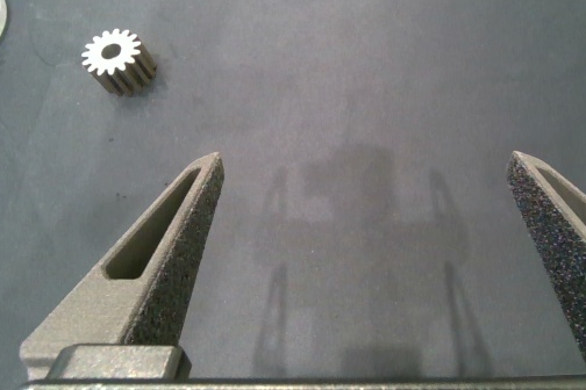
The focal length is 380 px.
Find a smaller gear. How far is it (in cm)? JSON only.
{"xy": [120, 64], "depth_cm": 26.1}
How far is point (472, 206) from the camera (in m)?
0.239
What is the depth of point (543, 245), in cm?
10.4
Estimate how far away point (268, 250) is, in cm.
23.2
